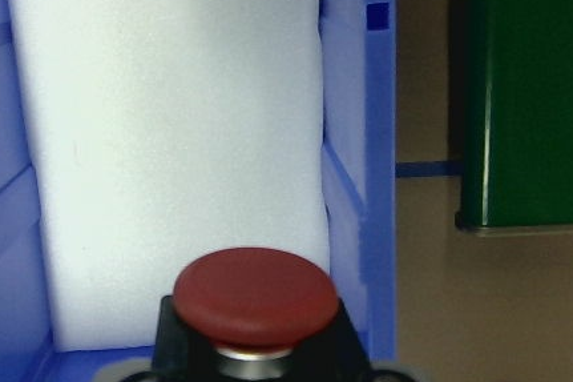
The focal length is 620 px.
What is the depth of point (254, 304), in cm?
13.8
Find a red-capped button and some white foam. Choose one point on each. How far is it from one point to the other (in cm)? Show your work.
Red-capped button: pixel (259, 300), depth ≈ 13.9 cm
White foam: pixel (165, 27), depth ≈ 34.2 cm
Gap in the image plane ≈ 9.6 cm
Depth gap = 34.2 − 13.9 = 20.3 cm
Straight-line distance = √(gap in the image plane² + depth gap²) = √(9.6² + 20.3²) = 22.5 cm
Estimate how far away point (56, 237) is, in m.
0.37
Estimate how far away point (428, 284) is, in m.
0.41
